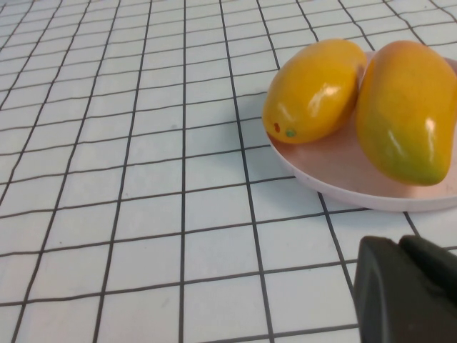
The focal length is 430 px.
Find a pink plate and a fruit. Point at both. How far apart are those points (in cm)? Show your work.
Pink plate: pixel (332, 166), depth ≈ 31.6 cm
Fruit: pixel (311, 96), depth ≈ 29.7 cm
Gap in the image plane ≈ 5.1 cm
Depth gap = 31.6 - 29.7 = 1.9 cm
Distance = √(gap in the image plane² + depth gap²) = √(5.1² + 1.9²) = 5.4 cm
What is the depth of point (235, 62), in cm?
45.7
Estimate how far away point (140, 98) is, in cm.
43.0
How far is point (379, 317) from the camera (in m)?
0.073
